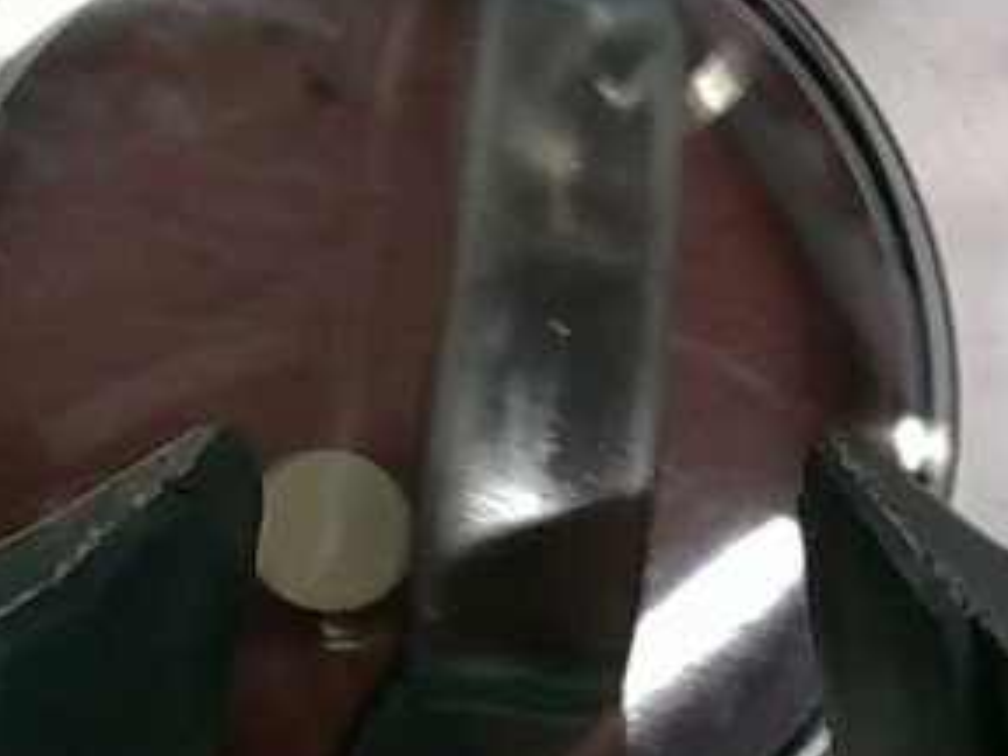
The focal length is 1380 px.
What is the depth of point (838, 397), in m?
0.188
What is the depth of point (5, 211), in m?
0.167
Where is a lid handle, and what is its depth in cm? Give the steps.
Position in the image: (572, 141)
Edge pixels: (440, 375), (660, 412)
Size in the image = sqrt((660 - 440)^2 + (412 - 375)^2) = 223 px
Real size: about 2.3 cm
Distance from the camera = focal length * real size / size in the image = 1380 * 2.3 / 223 = 14.2 cm
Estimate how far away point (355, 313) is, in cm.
17.5
